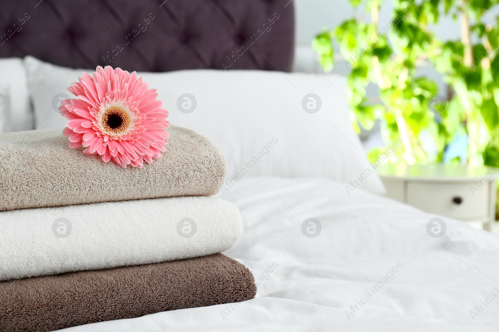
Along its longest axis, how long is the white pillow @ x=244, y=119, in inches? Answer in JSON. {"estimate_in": 21.9}
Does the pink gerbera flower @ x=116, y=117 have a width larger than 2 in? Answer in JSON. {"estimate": true}
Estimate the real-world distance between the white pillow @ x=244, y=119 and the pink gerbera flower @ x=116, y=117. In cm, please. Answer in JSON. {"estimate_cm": 37.3}
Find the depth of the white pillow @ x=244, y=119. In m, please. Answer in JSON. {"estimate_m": 0.954}
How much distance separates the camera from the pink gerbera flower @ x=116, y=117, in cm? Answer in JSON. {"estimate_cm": 60.4}
